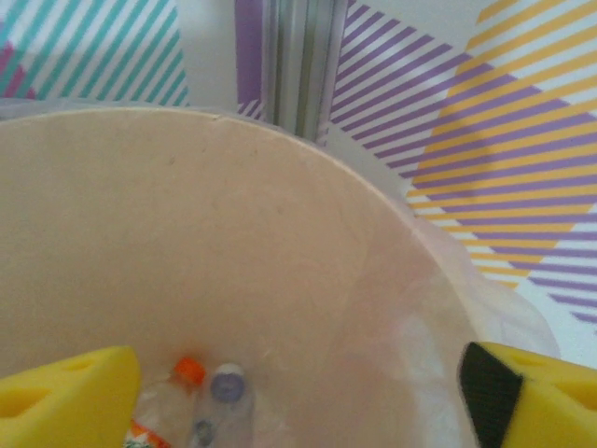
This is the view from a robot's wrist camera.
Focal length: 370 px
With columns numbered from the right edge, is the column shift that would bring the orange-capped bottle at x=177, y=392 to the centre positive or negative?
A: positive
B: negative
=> B: negative
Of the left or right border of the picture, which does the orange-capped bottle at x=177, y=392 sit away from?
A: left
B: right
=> B: right
